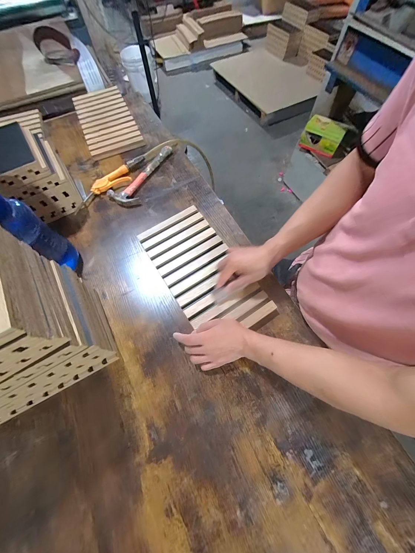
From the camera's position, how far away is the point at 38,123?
2.607 feet

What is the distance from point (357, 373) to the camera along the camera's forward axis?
0.924 ft

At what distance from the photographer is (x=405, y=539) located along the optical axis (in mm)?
348

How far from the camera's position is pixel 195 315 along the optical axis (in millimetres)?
491

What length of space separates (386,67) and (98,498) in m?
1.886

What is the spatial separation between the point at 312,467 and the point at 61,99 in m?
2.145

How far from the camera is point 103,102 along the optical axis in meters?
0.822

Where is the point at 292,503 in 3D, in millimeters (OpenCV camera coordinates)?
(147, 392, 372)

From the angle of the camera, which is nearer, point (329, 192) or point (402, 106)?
point (402, 106)

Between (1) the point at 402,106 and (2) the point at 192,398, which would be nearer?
(1) the point at 402,106

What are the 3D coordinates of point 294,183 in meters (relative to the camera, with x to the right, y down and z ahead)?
(0.675, -0.721, 1.670)

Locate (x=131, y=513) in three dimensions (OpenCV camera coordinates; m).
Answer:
(-0.131, 0.406, 0.370)

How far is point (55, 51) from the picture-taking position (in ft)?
4.984

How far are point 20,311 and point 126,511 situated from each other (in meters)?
0.389

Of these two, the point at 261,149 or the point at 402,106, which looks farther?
the point at 261,149

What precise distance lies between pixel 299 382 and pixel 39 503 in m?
0.498

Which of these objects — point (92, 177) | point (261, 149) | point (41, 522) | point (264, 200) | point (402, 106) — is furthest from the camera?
point (261, 149)

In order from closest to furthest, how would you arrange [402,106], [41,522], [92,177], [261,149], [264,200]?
[402,106] < [41,522] < [92,177] < [264,200] < [261,149]

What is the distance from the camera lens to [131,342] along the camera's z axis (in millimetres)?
488

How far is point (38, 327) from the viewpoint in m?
0.269

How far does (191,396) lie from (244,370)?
121 millimetres

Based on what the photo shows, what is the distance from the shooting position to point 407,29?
3.307 feet

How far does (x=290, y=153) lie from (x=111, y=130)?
6.436ft
